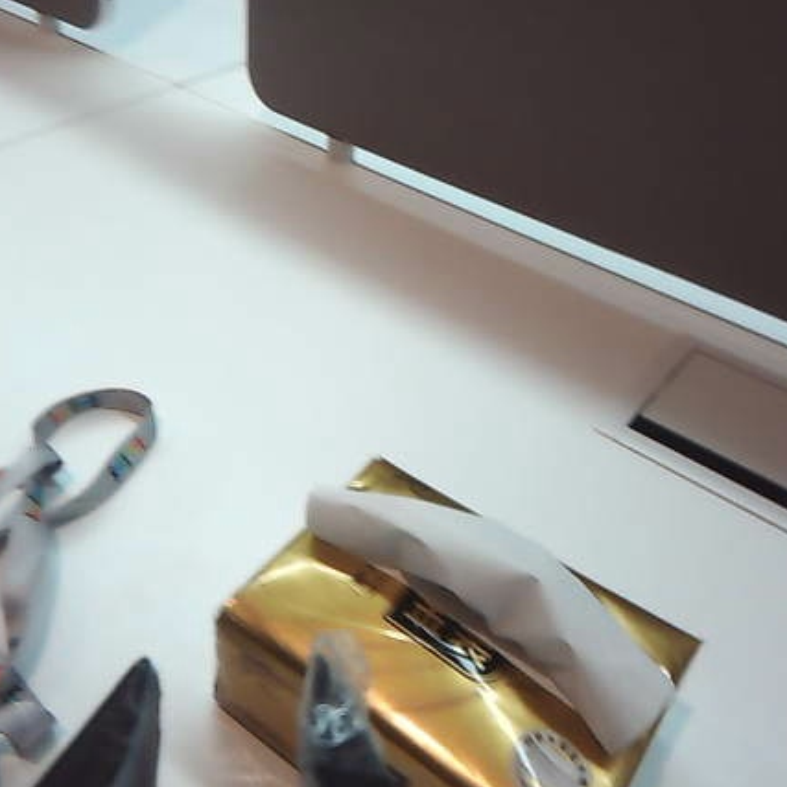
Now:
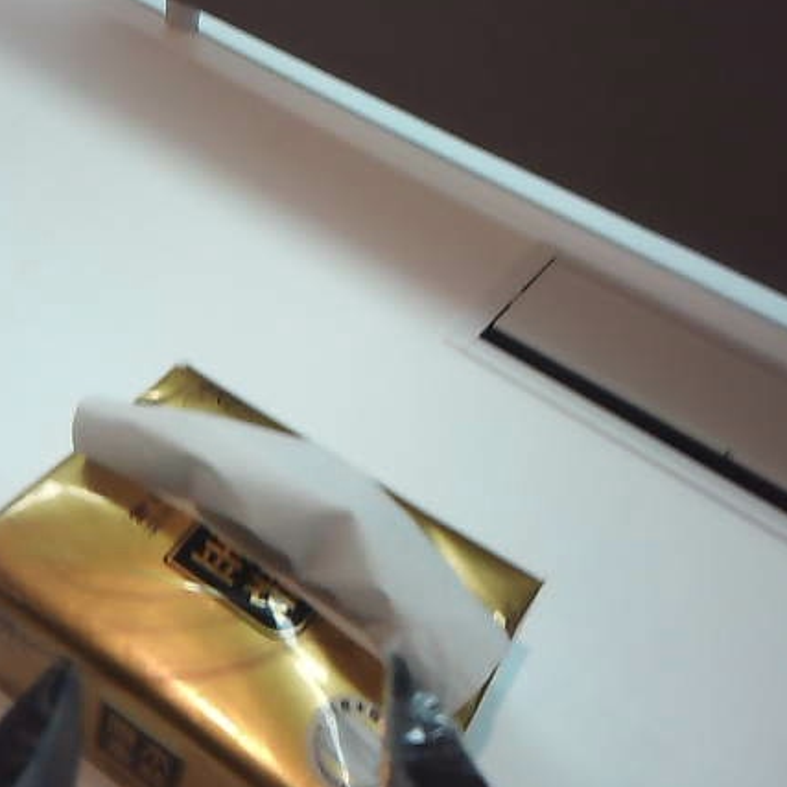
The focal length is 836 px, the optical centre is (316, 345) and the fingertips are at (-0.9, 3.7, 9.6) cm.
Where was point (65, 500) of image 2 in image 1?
[302, 568]
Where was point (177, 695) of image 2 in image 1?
[401, 724]
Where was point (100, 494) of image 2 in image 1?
[327, 565]
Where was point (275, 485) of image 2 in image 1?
[471, 555]
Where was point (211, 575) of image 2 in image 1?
[420, 630]
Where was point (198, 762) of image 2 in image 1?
[422, 778]
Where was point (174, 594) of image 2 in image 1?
[392, 644]
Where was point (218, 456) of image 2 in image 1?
[423, 531]
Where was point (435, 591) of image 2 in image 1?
[608, 645]
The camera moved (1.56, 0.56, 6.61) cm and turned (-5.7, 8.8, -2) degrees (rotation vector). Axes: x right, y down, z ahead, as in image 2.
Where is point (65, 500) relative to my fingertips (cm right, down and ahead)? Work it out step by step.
Same point in image 1: (302, 568)
Lens distortion: small
With the camera's turn undone = (302, 568) rotated by (5.7, -8.8, 2) degrees = (167, 481)
Shift in x = 167 − 65 = 102 px
Pixels from centre = 167 − 316 = -149 px
Depth = (focal length × move right − pixels from centre × move ahead) ÷ shift = (836 × 1.56 − (-149) × 6.61) ÷ 102 = (1304.16 − (-984.89)) ÷ 102 = 2289.05 ÷ 102 = 22.4 cm
Right of the camera = (x − centre x) × depth ÷ focal length = (65 − 316) × 22.4 ÷ 836 = -6.7 cm
Down from the camera = (y − centre y) × depth ÷ focal length = (500 − 345) × 22.4 ÷ 836 = 4.2 cm
From the fingertips = (right, down, depth) − fingertips = (-6.7, 4.2, 22.4) − (-0.9, 3.7, 9.6) = (-5.8, 0.5, 12.8) cm
If I closed now, would that point be between the fingertips? no
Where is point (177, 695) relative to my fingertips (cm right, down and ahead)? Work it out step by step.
Same point in image 1: (401, 724)
Lens distortion: small
With the camera's turn undone = (401, 724) rotated by (5.7, -8.8, 2) degrees = (260, 627)
Shift in x = 260 − 177 = 83 px
Pixels from centre = 260 − 316 = -56 px
Depth = (focal length × move right − pixels from centre × move ahead) ÷ shift = (836 × 1.56 − (-56) × 6.61) ÷ 83 = (1304.16 − (-370.16)) ÷ 83 = 1674.32 ÷ 83 = 20.2 cm
Right of the camera = (x − centre x) × depth ÷ focal length = (177 − 316) × 20.2 ÷ 836 = -3.4 cm
Down from the camera = (y − centre y) × depth ÷ focal length = (695 − 345) × 20.2 ÷ 836 = 8.5 cm
From the fingertips = (right, down, depth) − fingertips = (-3.4, 8.5, 20.2) − (-0.9, 3.7, 9.6) = (-2.5, 4.8, 10.6) cm
If I closed now, would that point be between the fingertips? no
